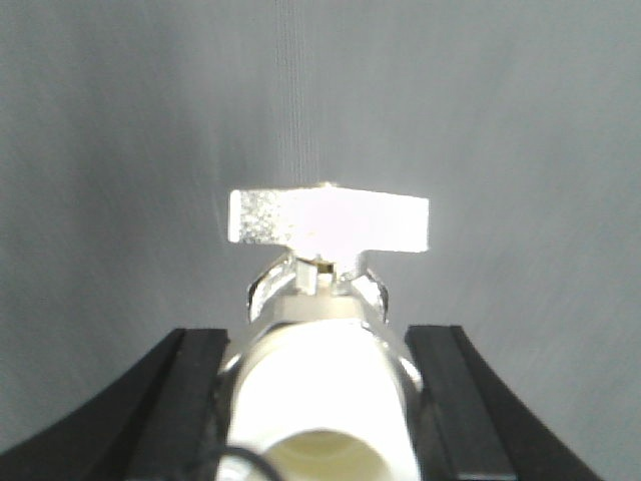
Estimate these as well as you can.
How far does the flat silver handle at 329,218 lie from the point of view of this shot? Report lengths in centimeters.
That's 11.5 centimeters.
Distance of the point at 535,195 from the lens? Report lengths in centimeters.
That's 27.5 centimeters.
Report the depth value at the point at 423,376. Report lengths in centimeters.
It's roughly 9.3 centimeters from the lens.
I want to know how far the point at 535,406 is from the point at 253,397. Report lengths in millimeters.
That's roughly 223 millimeters.
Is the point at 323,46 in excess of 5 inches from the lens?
Yes.
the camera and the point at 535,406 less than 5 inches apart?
No.
